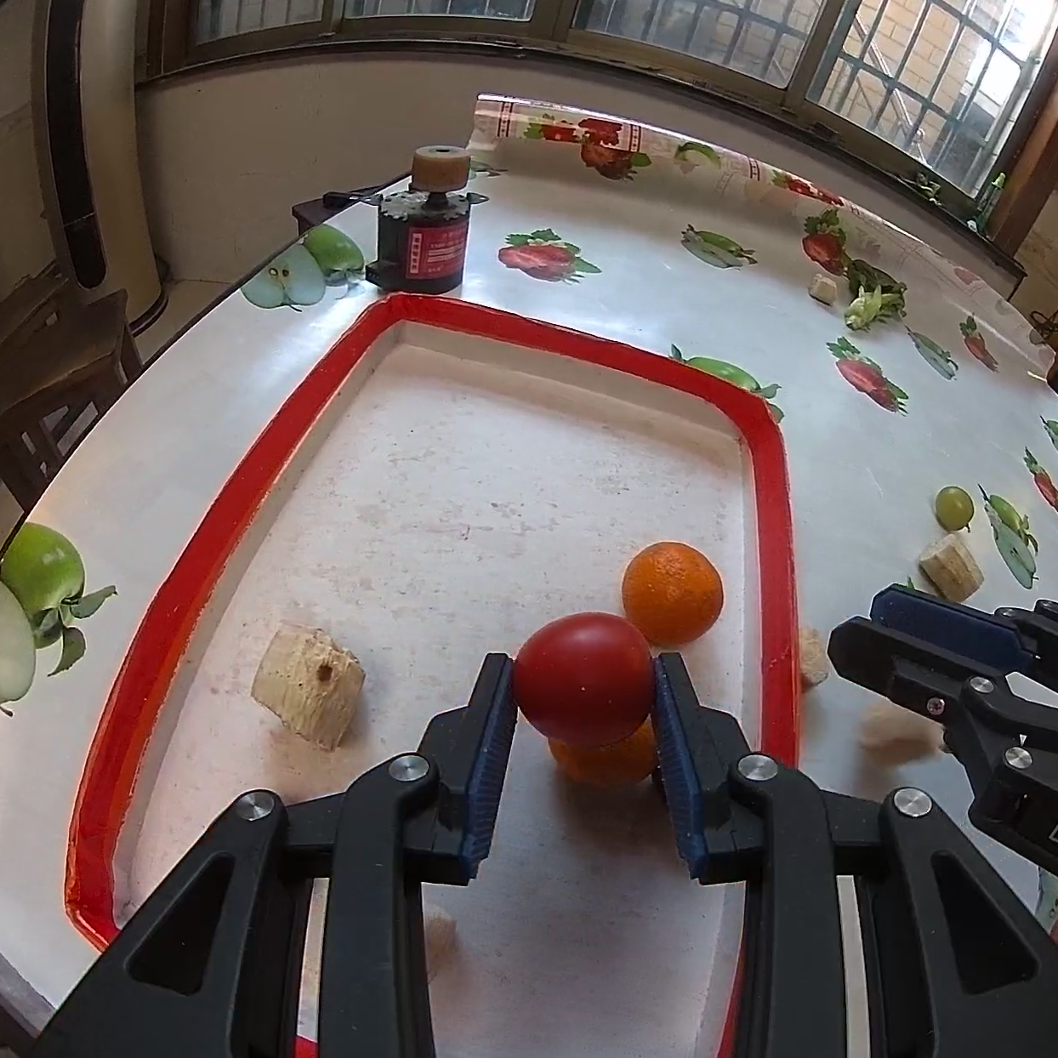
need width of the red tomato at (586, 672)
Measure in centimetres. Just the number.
3.2
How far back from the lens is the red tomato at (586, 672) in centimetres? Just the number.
10.9
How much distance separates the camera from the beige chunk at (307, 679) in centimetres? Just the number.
12.2
